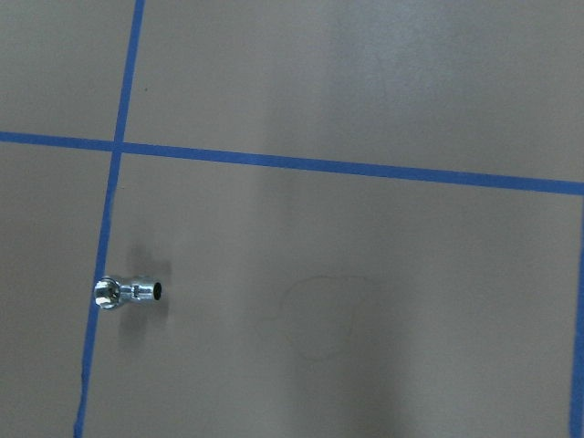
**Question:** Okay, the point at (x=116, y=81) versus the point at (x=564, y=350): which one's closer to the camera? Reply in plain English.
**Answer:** Between the point at (x=116, y=81) and the point at (x=564, y=350), the lens is nearest to the point at (x=564, y=350).

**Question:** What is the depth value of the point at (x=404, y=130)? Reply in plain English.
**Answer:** The camera depth at the point at (x=404, y=130) is 0.353 m.

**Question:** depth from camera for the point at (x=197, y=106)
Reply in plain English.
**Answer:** The estimated depth of the point at (x=197, y=106) from the camera is 0.387 m.

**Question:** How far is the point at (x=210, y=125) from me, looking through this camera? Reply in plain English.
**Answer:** In this image, the depth of the point at (x=210, y=125) is roughly 0.384 m.

